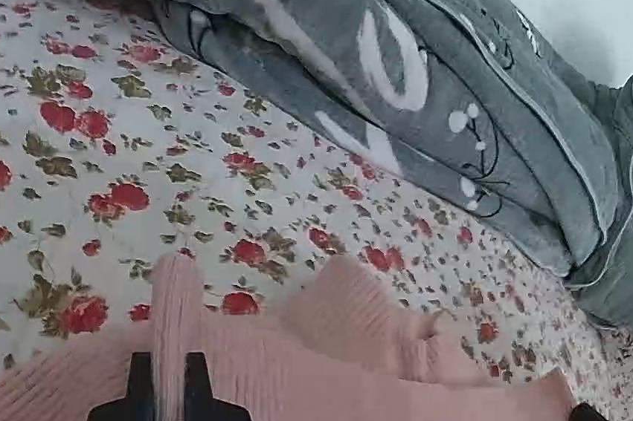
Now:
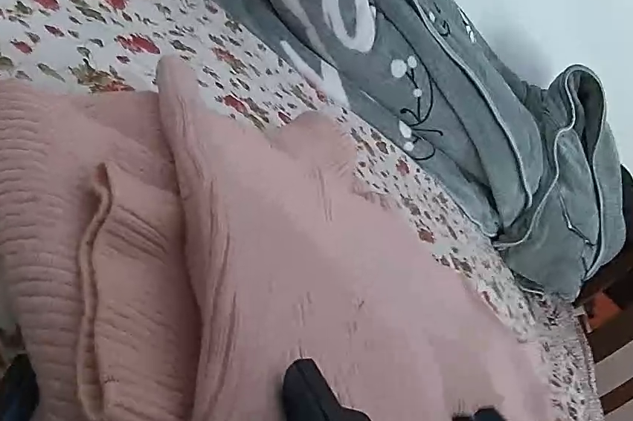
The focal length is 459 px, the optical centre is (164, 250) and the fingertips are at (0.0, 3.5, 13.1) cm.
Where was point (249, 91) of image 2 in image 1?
[272, 215]
